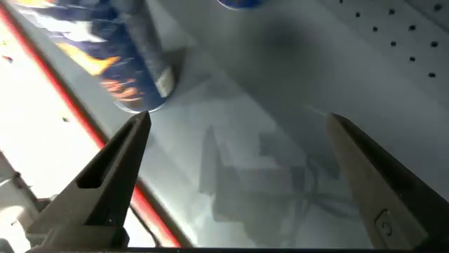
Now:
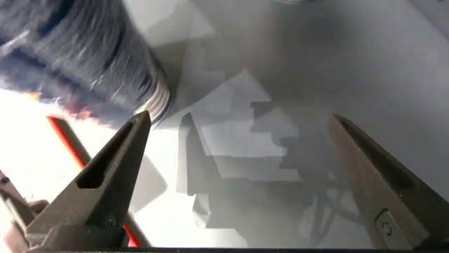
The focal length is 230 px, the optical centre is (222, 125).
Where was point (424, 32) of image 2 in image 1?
[335, 21]
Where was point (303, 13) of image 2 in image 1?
[248, 13]
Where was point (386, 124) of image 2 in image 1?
[313, 84]
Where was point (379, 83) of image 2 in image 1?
[306, 57]
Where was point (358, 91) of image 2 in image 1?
[291, 63]
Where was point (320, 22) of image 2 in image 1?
[260, 18]
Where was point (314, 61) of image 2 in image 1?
[258, 45]
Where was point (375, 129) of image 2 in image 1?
[305, 89]
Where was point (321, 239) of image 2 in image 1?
[270, 168]
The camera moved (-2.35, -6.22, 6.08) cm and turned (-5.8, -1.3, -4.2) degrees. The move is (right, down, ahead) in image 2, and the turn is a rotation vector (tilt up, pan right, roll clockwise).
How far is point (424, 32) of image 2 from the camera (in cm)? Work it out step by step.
In image 1: (335, 21)
Lens distortion: small
With the camera's turn undone = (335, 21) rotated by (5.8, 1.3, 4.2) degrees = (356, 0)
Shift in x = 356 - 424 = -68 px
Pixels from centre = 356 - 222 = 134 px
Depth = (focal length * move right - pixels from centre * move ahead) / shift = (230 * (-2.35) - 134 * 6.08) / (-68) = (-540.5 - 814.72) / (-68) = -1355.22 / (-68) = 19.9 cm
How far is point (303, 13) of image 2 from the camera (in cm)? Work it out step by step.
In image 1: (248, 13)
Lens distortion: small
With the camera's turn undone = (248, 13) rotated by (5.8, 1.3, 4.2) degrees = (264, -15)
Shift in x = 264 - 303 = -39 px
Pixels from centre = 264 - 222 = 42 px
Depth = (focal length * move right - pixels from centre * move ahead) / shift = (230 * (-2.35) - 42 * 6.08) / (-39) = (-540.5 - 255.36) / (-39) = -795.86 / (-39) = 20.4 cm
